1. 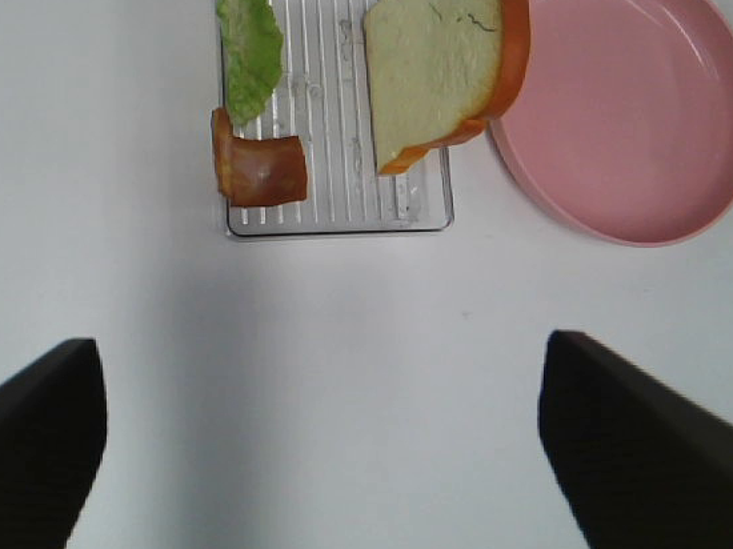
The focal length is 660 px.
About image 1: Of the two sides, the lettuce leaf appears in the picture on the left.
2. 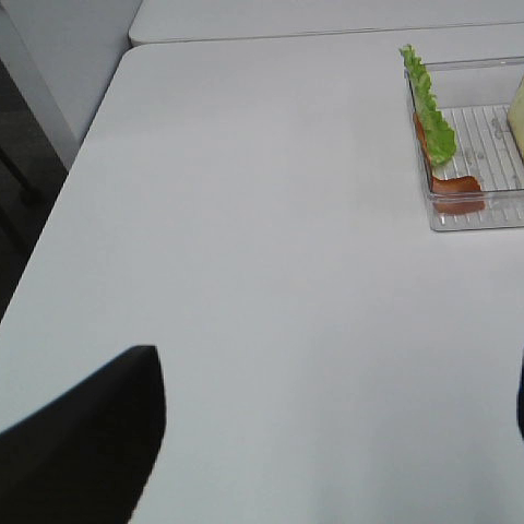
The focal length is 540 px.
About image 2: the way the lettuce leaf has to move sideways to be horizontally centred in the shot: left.
